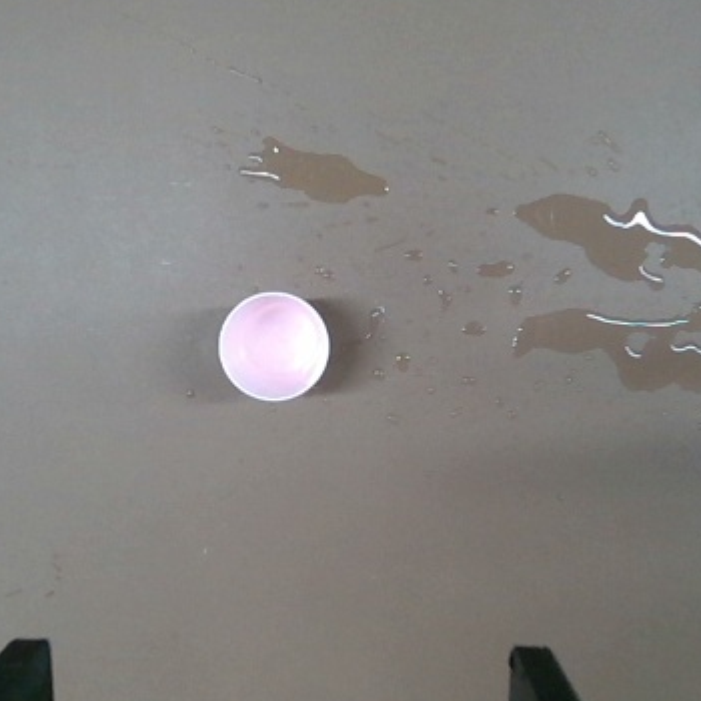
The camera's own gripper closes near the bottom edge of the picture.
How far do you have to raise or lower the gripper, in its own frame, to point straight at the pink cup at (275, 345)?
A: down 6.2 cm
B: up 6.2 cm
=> B: up 6.2 cm
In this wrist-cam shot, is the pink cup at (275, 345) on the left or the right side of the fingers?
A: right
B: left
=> B: left
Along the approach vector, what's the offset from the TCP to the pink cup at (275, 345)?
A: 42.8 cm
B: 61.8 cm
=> A: 42.8 cm
